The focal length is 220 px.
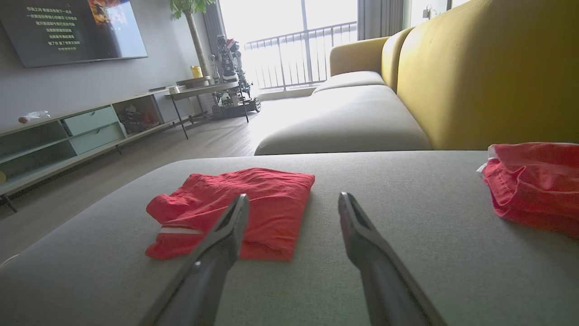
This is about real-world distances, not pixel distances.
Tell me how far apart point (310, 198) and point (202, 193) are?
6.74 inches

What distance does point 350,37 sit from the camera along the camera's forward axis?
330.4cm

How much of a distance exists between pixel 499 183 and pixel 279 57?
12.424 feet

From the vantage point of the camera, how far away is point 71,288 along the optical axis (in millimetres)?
283

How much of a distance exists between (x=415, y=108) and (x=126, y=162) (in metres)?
2.253

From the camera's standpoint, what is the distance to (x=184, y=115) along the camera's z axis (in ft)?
9.095

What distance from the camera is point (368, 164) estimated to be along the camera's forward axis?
16.63 inches

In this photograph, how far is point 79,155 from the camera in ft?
5.888

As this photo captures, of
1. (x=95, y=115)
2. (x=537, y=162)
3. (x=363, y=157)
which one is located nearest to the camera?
(x=537, y=162)

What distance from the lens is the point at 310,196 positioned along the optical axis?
1.157 feet

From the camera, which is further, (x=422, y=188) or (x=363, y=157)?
(x=363, y=157)

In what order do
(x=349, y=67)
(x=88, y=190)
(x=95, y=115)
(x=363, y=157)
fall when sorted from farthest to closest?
(x=349, y=67), (x=95, y=115), (x=88, y=190), (x=363, y=157)

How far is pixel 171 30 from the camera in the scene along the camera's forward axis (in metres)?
2.989

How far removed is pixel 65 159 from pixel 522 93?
2645 millimetres

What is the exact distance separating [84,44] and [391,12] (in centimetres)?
347.6

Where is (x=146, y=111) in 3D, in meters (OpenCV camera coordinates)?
(-1.553, -0.559, 2.417)

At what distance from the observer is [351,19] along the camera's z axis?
3186mm

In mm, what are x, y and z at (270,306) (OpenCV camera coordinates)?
(-18, 141, 217)

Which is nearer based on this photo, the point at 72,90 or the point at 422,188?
the point at 422,188

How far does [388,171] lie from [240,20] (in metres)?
3.917

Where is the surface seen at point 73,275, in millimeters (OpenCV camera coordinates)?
(-303, 160, 300)

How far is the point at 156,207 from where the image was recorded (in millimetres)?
321
